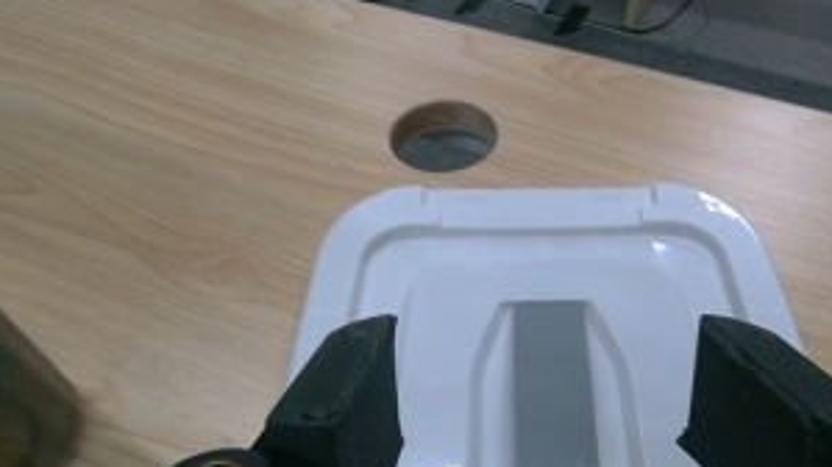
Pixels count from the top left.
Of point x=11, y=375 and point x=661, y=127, point x=661, y=127 is lower.
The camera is 184 millimeters above the tabletop.
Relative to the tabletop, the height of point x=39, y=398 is 15 millimeters.
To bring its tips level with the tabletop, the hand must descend 86 millimeters.
